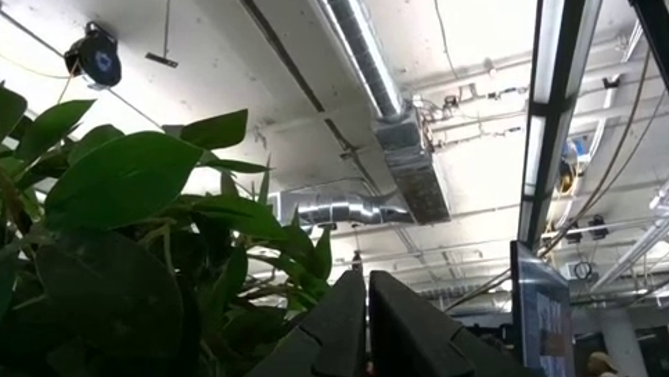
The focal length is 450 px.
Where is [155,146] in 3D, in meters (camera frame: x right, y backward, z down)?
(-0.050, -0.125, -0.012)

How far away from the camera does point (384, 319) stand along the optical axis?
8.4cm

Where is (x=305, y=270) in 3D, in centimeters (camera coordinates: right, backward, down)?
(-1.4, -21.5, 4.0)

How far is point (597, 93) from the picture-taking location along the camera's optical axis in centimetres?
296.9

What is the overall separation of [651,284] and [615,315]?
516 mm

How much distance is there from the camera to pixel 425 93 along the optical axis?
296.0cm

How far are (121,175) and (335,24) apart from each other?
2.183 meters

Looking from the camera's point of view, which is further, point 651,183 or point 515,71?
point 651,183

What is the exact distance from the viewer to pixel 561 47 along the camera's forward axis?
171.2 cm

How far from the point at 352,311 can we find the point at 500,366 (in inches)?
1.09

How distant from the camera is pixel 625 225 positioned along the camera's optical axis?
440.0 cm

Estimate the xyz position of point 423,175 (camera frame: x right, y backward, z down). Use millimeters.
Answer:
(611, -3132, -87)

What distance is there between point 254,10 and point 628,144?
2851 millimetres

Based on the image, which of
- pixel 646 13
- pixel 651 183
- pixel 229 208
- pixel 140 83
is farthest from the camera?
pixel 651 183

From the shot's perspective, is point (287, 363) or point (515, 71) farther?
point (515, 71)

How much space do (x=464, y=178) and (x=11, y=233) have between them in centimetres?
379.2

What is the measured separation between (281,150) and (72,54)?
64.11 inches

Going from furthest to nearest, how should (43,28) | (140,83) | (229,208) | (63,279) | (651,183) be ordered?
(651,183) → (140,83) → (43,28) → (229,208) → (63,279)

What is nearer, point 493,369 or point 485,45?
point 493,369

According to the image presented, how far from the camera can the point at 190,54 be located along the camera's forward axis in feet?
9.010

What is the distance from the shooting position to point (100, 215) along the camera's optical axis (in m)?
0.119

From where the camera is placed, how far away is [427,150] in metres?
2.960

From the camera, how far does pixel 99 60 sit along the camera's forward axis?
2563 mm
